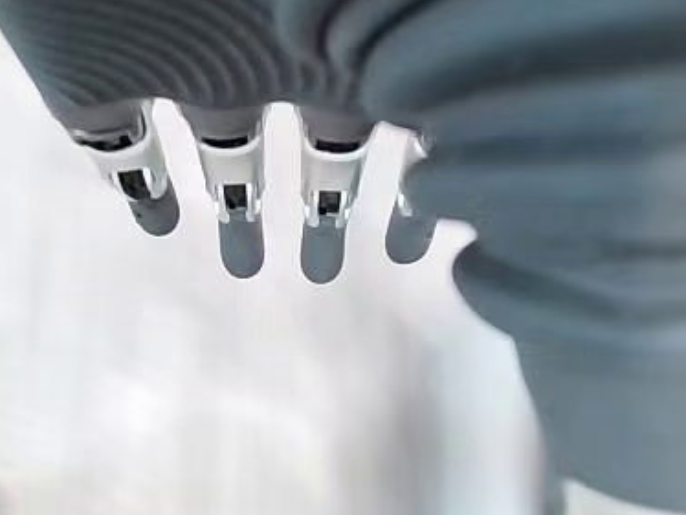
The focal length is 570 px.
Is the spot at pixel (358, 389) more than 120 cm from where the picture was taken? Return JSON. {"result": false}
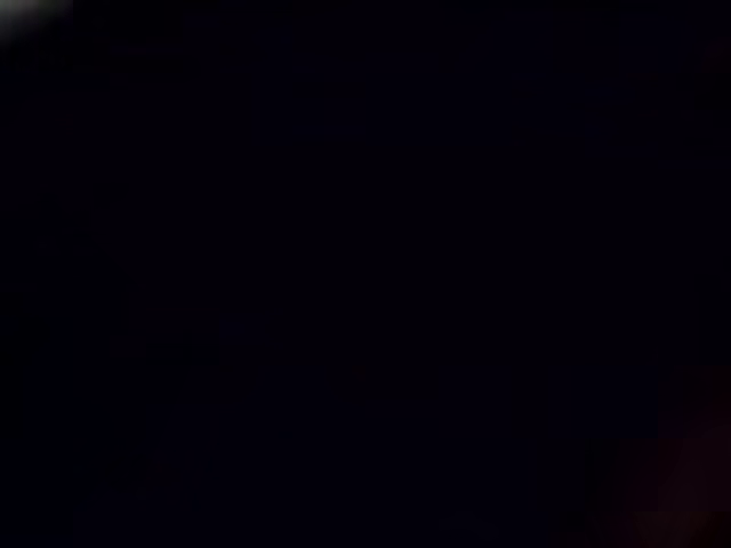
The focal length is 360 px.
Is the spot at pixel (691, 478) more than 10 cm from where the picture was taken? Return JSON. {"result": false}
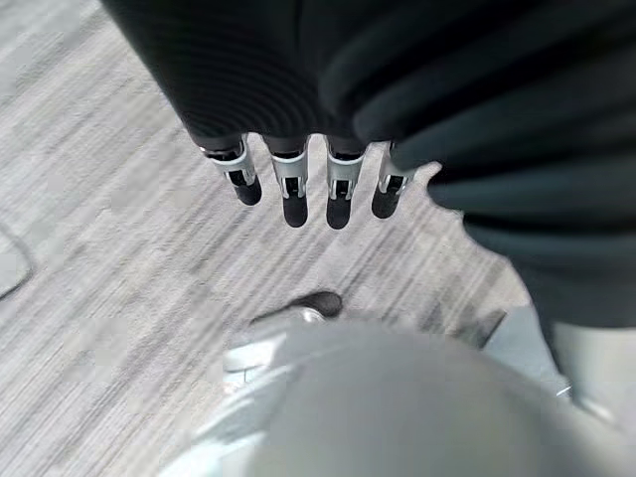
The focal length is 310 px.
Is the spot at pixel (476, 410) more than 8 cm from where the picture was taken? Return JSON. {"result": true}
